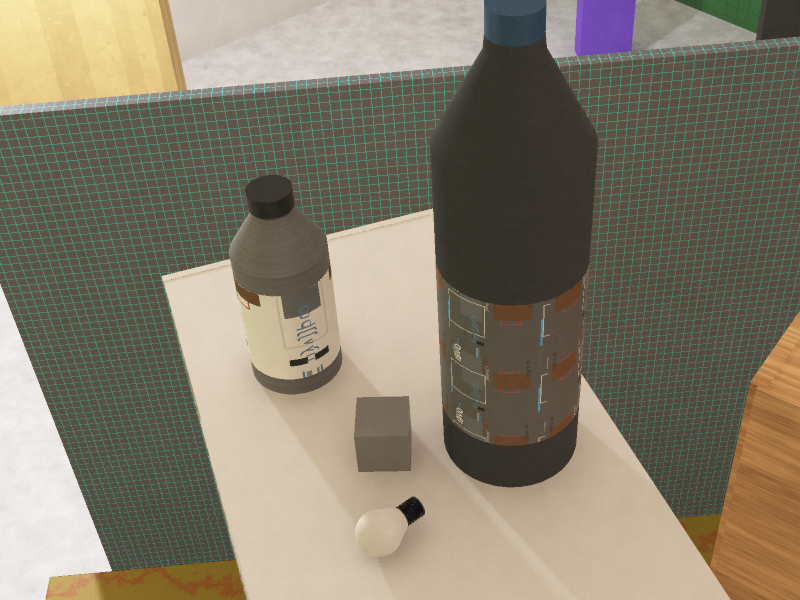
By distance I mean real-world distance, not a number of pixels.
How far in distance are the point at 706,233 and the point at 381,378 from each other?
0.773m

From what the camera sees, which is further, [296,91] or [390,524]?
[296,91]

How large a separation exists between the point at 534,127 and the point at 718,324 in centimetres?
106.5

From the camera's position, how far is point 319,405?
766mm

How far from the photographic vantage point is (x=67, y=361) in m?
1.491

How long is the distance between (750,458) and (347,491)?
0.308m

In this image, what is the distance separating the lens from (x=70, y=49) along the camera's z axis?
246.1 cm

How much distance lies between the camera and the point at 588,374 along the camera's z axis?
5.183 feet

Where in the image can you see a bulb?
[386, 527]

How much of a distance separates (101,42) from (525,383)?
6.738 feet

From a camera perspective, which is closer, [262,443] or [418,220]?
[262,443]

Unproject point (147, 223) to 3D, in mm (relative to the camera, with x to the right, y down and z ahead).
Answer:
(-308, -93, 1350)

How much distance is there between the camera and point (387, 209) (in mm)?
1363

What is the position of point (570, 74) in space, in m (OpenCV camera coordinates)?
(0.194, -0.256, 1.256)

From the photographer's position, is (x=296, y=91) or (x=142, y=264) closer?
(x=296, y=91)

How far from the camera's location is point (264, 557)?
0.673 m

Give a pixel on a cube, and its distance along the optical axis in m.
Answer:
[383, 434], 0.697 m

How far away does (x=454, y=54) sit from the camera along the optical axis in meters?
3.999

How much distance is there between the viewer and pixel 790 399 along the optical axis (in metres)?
0.759
